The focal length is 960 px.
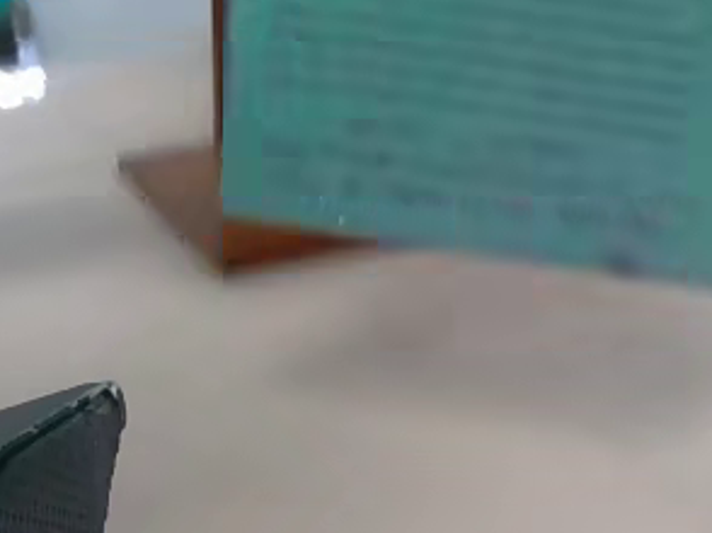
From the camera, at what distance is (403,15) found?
11.12 inches

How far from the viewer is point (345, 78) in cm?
29.0

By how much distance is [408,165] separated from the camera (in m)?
0.293

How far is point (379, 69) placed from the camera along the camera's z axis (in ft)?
0.944

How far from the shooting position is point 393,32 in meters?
0.284

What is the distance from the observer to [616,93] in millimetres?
278

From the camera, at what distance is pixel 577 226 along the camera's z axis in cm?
28.8

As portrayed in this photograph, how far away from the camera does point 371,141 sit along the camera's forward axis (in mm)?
293

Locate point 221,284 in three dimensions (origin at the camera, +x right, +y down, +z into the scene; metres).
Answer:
(-0.058, 0.008, 0.418)

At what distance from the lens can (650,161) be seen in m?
0.280

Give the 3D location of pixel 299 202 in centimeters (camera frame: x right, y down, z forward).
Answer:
(-1.8, -2.0, 30.2)

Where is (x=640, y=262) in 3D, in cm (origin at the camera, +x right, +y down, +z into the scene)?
(8.6, -0.1, 28.7)
